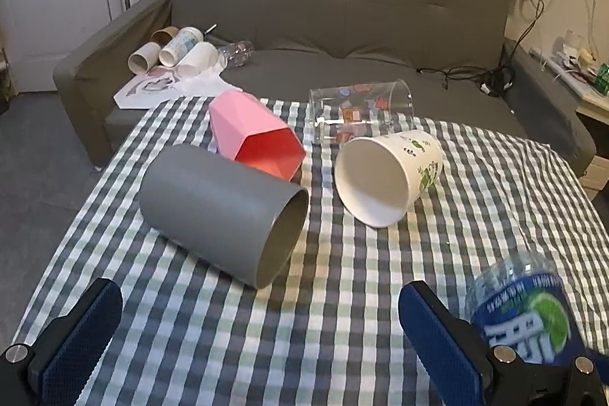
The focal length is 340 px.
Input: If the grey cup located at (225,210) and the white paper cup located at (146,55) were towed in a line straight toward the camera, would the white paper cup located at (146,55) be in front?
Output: no
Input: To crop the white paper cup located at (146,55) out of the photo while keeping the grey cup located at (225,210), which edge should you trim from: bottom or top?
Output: top
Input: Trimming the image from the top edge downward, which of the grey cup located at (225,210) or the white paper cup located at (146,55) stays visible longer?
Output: the grey cup
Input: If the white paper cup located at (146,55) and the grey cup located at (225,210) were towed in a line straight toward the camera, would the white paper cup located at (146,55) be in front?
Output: no
